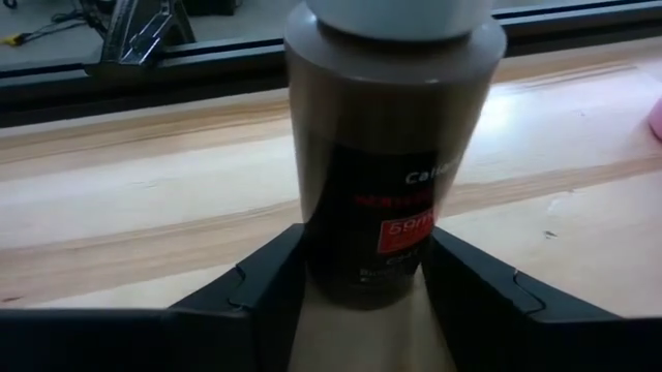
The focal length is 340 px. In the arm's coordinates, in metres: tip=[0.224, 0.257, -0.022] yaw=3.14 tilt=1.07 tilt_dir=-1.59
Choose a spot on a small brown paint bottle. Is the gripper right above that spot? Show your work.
Small brown paint bottle: at (388, 154)
Where the gripper would land: (364, 247)
Gap right in the picture ≈ -0.001 m
Gap up in the picture ≈ -0.015 m (measured parallel to the ground, though from here the point appears above the landing spot)
Picture right, in the arm's axes = (cos(yaw), sin(yaw)) = (cos(3.14), sin(3.14)) = (-1.000, 0.002)
Picture up, in the arm's axes = (-sin(yaw), cos(yaw)) = (-0.002, -1.000)
Move = gap right · picture right + gap up · picture up = -0.001 · (-1.000, 0.002) + (-0.015) · (-0.002, -1.000) = (0.001, 0.015) m
Target = tip + move = (0.224, 0.257) + (0.001, 0.015) = (0.225, 0.272) m
Distance to move = √(0.001² + 0.015²) = 0.015 m
Lined up (within 0.02 m)? 0.015 < 0.02, so yes
